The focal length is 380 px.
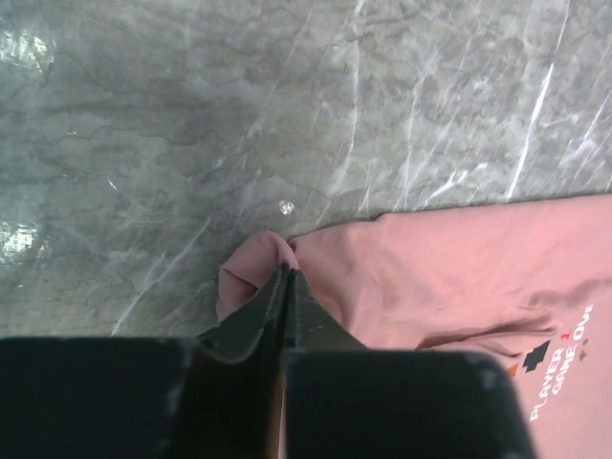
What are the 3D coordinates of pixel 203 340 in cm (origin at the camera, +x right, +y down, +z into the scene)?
(-2.1, 2.3, 7.7)

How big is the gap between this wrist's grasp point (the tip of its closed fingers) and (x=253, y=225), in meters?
0.028

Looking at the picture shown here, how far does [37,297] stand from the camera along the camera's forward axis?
0.437ft

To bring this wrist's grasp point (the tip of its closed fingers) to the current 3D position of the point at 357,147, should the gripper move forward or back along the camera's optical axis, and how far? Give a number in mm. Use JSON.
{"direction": "forward", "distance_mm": 21}

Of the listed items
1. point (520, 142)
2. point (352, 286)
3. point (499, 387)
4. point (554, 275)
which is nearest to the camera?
point (499, 387)

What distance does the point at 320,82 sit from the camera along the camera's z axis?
15.3 centimetres

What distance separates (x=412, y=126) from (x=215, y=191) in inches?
3.90

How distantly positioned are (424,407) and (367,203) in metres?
0.157

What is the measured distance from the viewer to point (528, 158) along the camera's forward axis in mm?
224

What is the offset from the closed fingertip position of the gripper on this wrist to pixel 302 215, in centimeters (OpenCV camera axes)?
(0.5, -2.5, 2.0)

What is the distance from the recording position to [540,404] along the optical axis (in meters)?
0.341

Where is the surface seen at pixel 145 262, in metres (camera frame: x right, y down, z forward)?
(-0.062, 0.012, 0.146)

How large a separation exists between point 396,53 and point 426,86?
2.4 cm

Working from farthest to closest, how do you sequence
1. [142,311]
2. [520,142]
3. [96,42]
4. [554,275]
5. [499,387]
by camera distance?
[554,275]
[520,142]
[142,311]
[96,42]
[499,387]

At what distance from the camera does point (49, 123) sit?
0.388 feet

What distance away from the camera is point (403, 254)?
0.194 m

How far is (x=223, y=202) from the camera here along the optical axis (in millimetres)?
152

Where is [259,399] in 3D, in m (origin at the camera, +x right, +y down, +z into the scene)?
(-0.008, 0.028, 0.062)

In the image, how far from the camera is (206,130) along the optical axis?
140mm

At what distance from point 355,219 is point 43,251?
0.128m

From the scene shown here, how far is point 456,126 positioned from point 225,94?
120mm

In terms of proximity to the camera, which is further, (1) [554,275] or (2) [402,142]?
(1) [554,275]

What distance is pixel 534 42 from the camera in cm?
19.7

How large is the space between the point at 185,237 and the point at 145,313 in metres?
0.036

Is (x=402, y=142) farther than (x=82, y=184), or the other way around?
(x=402, y=142)

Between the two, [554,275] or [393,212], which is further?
[554,275]

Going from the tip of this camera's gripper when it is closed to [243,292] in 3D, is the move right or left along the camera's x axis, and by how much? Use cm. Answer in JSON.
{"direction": "left", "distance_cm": 2.0}
